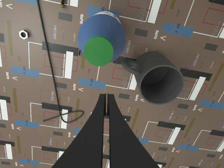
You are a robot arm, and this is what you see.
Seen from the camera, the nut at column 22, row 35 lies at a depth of 33 centimeters.
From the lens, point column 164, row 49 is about 35 centimeters away.
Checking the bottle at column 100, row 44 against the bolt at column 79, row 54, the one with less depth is the bottle.
